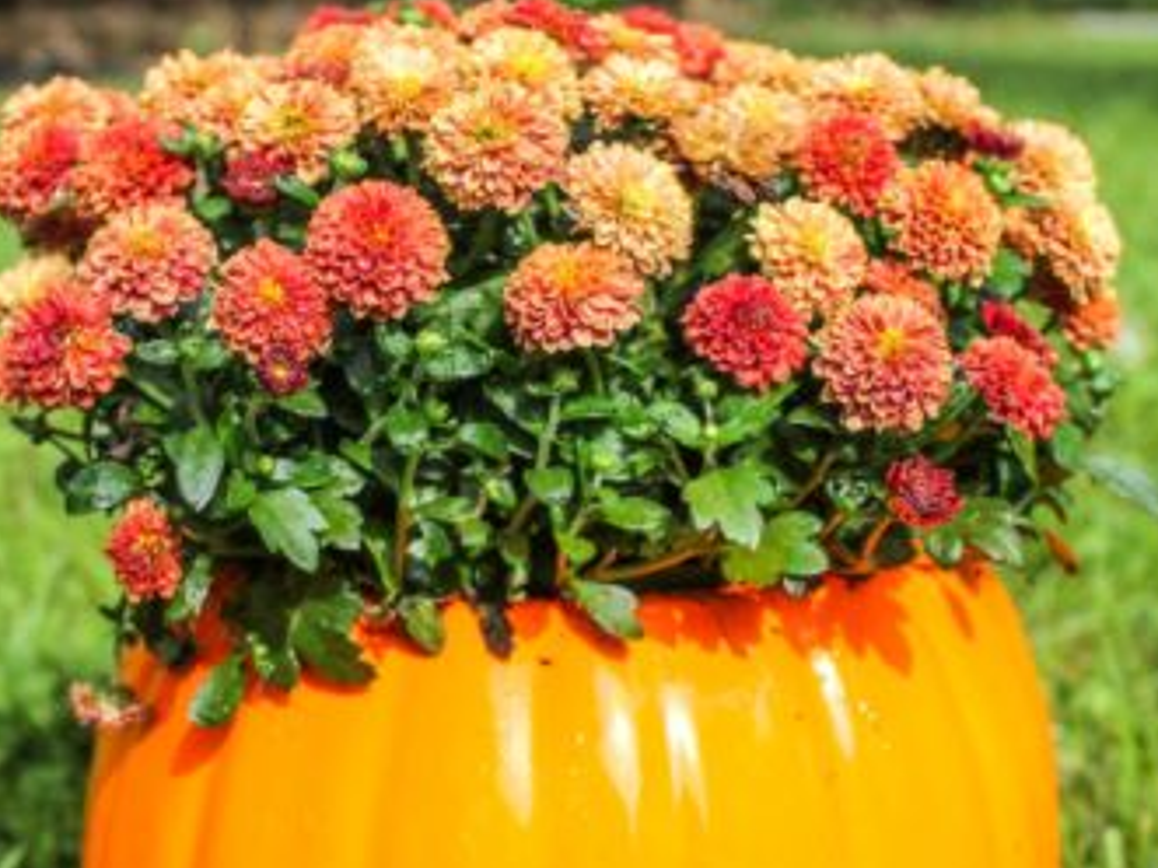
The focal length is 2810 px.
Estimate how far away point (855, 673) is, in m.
0.75
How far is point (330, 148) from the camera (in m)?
0.71
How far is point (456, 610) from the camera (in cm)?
73.6
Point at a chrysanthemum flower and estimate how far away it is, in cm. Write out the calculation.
Location: (274, 313)
Edge pixels: (253, 246), (299, 390)
Size in the image = √((299 - 253)² + (390 - 246)²) = 151 px
Physical size ≈ 3.7 cm
Distance from the camera = focal length · physical size / size in the image = 2810 · 3.7 / 151 = 68.9 cm
